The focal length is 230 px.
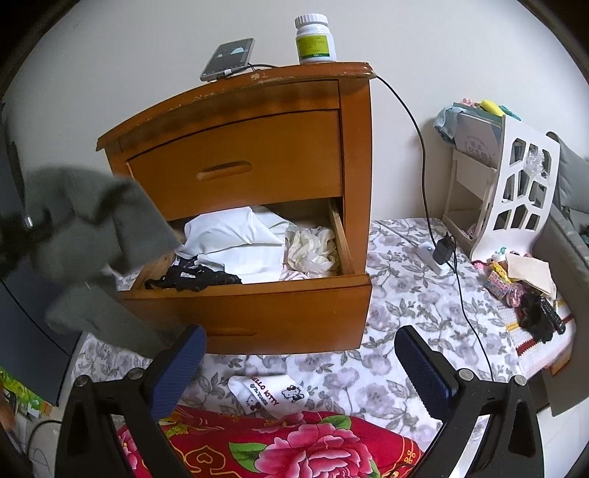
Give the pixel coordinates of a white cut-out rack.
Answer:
[515,191]

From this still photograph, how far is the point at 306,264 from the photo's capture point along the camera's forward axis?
0.335 meters

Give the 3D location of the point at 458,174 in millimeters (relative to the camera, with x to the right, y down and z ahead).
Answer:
(577, -304, 623)

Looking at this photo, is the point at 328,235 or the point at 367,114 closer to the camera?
the point at 367,114

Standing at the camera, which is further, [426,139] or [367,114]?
[426,139]

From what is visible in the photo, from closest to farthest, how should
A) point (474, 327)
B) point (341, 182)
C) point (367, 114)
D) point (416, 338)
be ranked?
point (416, 338)
point (367, 114)
point (341, 182)
point (474, 327)

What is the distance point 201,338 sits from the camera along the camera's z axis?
0.342ft

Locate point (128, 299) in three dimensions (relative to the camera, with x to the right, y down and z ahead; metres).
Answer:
(-0.242, 0.058, 0.251)

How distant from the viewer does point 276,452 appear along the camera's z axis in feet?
0.610

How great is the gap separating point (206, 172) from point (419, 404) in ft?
1.898

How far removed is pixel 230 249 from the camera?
0.393 meters

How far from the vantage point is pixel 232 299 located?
0.792ft

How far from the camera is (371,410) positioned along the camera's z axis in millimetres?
335

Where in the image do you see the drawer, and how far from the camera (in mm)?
[257,309], 252 mm

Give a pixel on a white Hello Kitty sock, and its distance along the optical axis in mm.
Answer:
(268, 395), 362 mm

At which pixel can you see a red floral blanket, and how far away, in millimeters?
(287, 444), 199 millimeters

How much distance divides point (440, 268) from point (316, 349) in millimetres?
446

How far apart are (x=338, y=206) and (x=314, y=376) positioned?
0.338m

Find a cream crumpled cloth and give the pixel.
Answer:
[313,250]

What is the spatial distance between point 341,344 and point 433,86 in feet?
2.645

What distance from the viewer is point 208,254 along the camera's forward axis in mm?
393

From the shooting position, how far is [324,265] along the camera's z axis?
13.13 inches

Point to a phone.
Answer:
(228,59)
